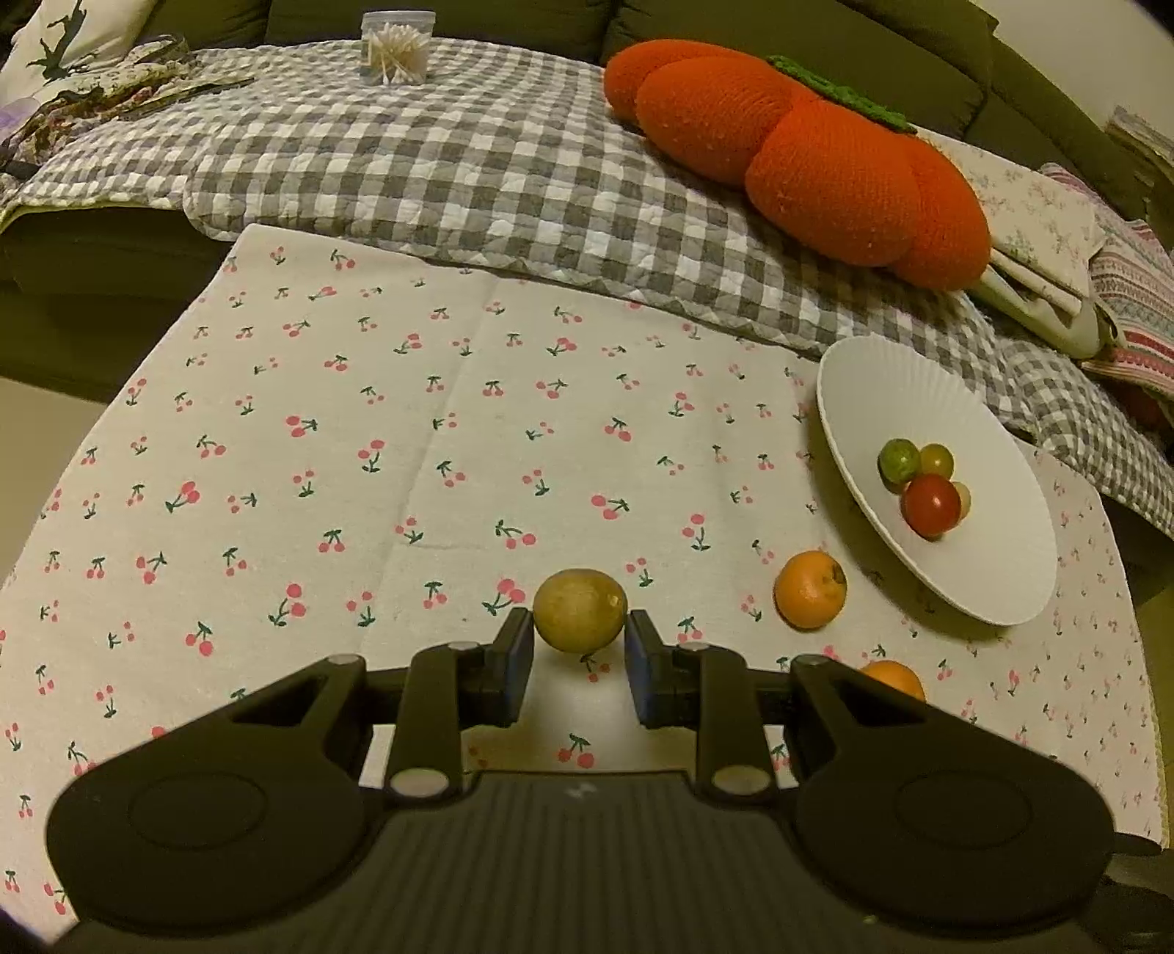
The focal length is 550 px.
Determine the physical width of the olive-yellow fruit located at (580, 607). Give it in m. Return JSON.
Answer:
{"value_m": 0.026}
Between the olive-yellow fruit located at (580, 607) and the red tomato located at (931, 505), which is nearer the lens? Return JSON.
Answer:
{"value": "olive-yellow fruit"}
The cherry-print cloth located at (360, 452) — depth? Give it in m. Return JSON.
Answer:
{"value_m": 0.235}
